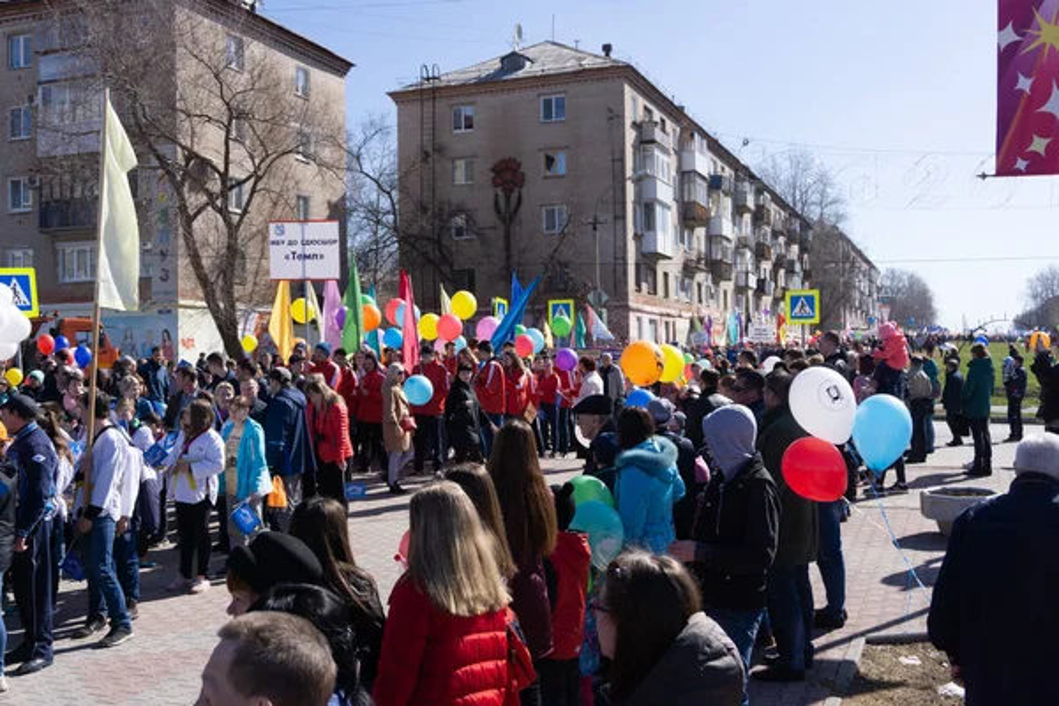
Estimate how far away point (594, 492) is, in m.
5.109
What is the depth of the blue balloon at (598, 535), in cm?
500.8
